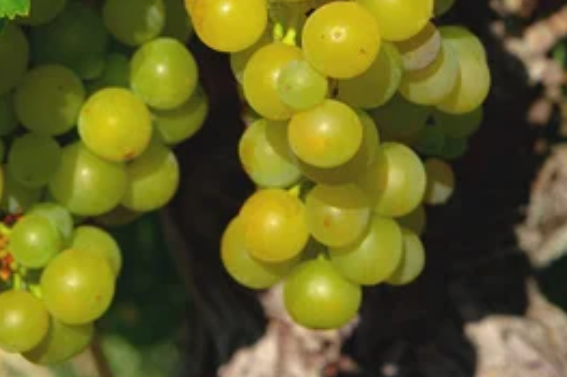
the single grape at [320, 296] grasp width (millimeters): 15
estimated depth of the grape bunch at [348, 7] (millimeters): 417
